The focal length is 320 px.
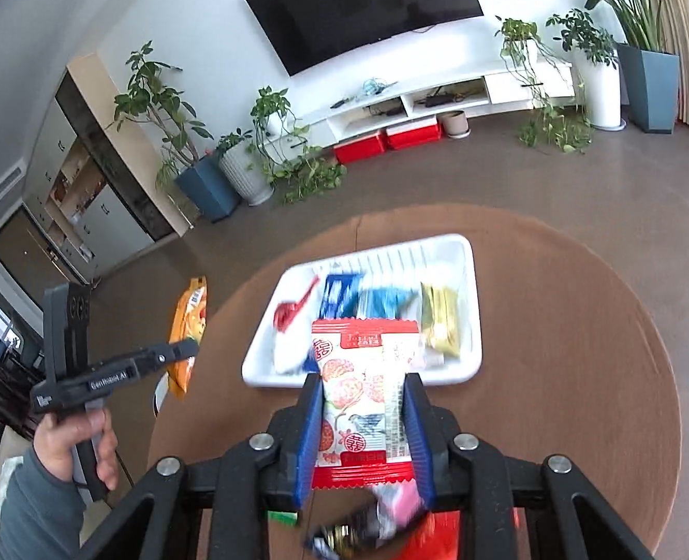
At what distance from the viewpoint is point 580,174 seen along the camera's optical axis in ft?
3.559

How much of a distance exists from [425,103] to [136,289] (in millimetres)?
2806

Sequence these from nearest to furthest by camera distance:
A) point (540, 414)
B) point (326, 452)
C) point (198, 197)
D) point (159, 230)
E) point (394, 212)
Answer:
1. point (326, 452)
2. point (540, 414)
3. point (394, 212)
4. point (198, 197)
5. point (159, 230)

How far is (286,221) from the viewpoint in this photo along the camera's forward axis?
6.136 ft

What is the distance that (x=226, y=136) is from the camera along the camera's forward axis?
217.3cm

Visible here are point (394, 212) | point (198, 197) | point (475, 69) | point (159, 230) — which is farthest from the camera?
point (159, 230)

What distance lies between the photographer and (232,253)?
1934 millimetres

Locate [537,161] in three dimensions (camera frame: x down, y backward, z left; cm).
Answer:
(-60.3, -127.1, -93.2)

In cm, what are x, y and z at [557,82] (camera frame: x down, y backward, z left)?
(-111.9, -118.2, -113.2)

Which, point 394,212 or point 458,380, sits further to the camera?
point 394,212

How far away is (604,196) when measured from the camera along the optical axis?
939mm

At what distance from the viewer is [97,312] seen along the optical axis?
288.4cm

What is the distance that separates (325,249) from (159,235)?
9.983 feet

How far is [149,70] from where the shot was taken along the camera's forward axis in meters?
1.620

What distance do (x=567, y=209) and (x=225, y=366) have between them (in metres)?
1.255

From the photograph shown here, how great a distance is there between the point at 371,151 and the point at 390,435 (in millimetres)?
2107

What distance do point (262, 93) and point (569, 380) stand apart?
226.7 centimetres

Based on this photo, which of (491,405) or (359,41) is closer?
(491,405)

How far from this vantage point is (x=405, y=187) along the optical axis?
5.133 ft

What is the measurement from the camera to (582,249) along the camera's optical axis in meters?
0.297

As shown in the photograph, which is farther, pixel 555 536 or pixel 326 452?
pixel 326 452

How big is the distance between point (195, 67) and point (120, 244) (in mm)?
2237

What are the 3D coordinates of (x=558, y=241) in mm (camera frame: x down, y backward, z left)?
(-51, -322, -260)
